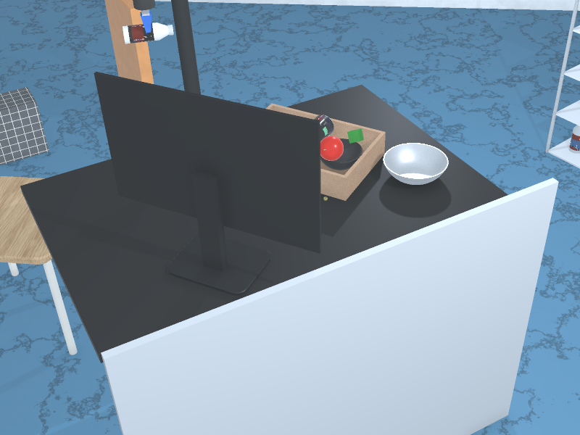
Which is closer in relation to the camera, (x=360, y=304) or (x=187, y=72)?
(x=360, y=304)

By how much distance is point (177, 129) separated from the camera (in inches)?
68.03

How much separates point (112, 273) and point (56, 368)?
0.966 m

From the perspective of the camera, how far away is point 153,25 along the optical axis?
2.302 meters

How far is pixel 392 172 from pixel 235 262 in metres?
0.520

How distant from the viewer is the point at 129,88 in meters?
1.723

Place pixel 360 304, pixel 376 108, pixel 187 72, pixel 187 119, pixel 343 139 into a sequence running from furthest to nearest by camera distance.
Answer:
pixel 376 108
pixel 343 139
pixel 187 72
pixel 360 304
pixel 187 119

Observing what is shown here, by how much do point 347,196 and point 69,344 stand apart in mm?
1214

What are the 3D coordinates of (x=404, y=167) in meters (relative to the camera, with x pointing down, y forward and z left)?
(-0.142, 2.233, -0.326)

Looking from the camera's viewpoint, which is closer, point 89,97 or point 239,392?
point 239,392

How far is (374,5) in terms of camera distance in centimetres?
511.6

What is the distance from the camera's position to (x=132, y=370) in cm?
157.9

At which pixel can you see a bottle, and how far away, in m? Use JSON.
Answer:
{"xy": [141, 35], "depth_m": 2.295}

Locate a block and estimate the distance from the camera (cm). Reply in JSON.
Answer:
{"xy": [355, 135], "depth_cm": 223.1}

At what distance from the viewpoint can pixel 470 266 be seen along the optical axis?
1958 millimetres

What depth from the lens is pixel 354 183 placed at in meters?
2.152

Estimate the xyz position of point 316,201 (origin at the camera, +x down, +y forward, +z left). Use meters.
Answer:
(-0.033, 1.667, -0.056)

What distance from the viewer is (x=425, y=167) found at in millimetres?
2230

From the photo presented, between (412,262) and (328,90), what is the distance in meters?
2.524
